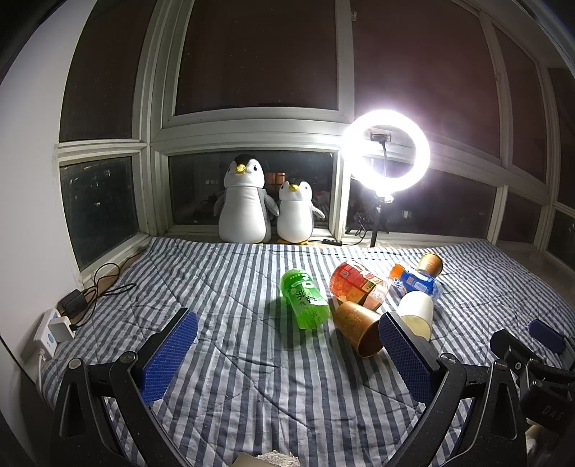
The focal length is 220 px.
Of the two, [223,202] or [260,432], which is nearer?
[260,432]

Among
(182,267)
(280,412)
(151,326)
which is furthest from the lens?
(182,267)

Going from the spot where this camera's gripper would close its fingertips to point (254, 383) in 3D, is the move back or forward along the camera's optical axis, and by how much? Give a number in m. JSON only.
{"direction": "forward", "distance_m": 0.138}

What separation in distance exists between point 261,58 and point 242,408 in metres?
0.96

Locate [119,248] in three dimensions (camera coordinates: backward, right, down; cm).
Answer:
(-62.6, -60.8, 1.1)

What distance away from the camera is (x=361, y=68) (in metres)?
0.60

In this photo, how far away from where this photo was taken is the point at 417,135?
0.49 meters

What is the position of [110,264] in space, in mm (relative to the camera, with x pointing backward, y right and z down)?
(-496, -526, 56)

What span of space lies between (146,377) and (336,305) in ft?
1.40

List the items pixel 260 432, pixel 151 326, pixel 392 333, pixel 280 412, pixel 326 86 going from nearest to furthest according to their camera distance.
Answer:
pixel 392 333 < pixel 260 432 < pixel 280 412 < pixel 151 326 < pixel 326 86

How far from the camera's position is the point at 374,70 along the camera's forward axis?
596 mm

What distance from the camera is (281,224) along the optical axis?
747 millimetres

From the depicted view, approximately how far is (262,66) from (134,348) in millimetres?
894

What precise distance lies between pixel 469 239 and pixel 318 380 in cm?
108.2

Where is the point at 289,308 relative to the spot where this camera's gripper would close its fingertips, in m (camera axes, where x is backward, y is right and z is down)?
(-0.305, 0.002, 0.094)

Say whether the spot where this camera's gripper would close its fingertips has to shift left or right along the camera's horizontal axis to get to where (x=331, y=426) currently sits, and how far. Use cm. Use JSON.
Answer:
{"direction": "right", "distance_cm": 5.3}

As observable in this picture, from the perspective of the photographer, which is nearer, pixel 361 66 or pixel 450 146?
pixel 361 66

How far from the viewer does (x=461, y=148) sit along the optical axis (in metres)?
0.67

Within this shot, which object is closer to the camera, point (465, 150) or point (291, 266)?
point (291, 266)

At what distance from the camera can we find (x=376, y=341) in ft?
1.07

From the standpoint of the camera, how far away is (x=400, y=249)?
27.82 inches

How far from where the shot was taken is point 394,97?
63.6cm

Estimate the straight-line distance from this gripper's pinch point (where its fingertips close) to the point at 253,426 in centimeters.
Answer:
20.8

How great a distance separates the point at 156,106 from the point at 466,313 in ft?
3.89

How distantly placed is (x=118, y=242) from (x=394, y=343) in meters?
0.89

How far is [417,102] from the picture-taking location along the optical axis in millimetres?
632

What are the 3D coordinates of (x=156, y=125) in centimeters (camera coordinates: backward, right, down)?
(-64.7, -50.5, -46.0)
